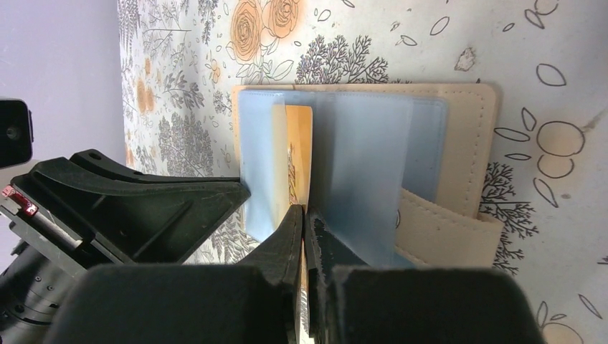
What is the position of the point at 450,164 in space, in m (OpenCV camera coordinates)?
(0.051, -0.004, 0.110)

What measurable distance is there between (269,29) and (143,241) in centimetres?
15.2

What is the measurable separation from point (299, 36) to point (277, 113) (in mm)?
41

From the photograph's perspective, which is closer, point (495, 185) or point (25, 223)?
point (495, 185)

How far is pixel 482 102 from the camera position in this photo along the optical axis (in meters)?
0.099

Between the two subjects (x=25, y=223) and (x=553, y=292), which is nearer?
(x=553, y=292)

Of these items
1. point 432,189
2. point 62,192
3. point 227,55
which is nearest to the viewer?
point 432,189

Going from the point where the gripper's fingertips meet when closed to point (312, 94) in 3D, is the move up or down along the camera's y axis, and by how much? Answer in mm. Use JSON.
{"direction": "up", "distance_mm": 59}

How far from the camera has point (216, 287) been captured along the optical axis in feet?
0.105

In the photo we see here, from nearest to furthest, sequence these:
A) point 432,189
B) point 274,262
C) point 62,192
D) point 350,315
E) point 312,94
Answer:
point 350,315, point 274,262, point 432,189, point 312,94, point 62,192

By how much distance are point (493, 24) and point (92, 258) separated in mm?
230

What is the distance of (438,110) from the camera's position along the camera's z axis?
11.0 cm

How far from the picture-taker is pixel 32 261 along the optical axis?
191mm

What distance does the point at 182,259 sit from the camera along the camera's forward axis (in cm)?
20.1

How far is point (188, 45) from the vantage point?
0.269m

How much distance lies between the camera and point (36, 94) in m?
0.461

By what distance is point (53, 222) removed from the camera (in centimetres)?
17.3

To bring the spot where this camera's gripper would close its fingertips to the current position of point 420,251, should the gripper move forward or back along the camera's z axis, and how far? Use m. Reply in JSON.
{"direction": "back", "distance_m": 0.030}

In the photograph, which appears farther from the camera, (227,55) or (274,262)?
(227,55)

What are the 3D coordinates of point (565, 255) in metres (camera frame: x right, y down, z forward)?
(0.074, 0.023, 0.088)

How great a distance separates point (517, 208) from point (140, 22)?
16.96 inches

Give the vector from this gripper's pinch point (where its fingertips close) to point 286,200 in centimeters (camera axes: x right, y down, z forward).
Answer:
(-1.0, -0.5, 1.7)

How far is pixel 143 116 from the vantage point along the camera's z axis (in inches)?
16.32

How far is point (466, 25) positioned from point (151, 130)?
15.23 inches

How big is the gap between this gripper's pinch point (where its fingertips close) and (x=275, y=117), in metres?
0.057

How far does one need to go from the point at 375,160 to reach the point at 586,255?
0.073m

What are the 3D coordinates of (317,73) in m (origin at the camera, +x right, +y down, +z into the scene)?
(0.005, -0.051, 0.154)
